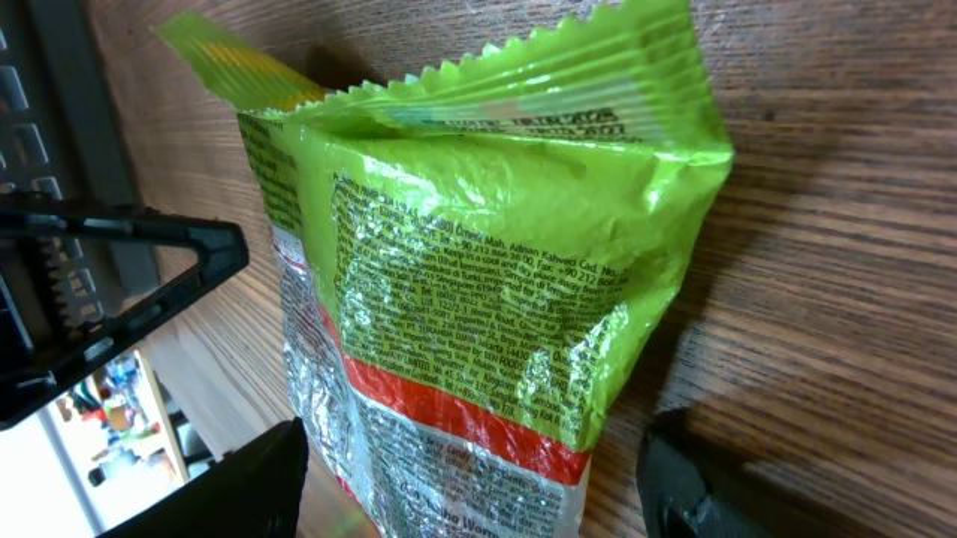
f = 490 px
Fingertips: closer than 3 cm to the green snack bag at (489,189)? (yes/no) No
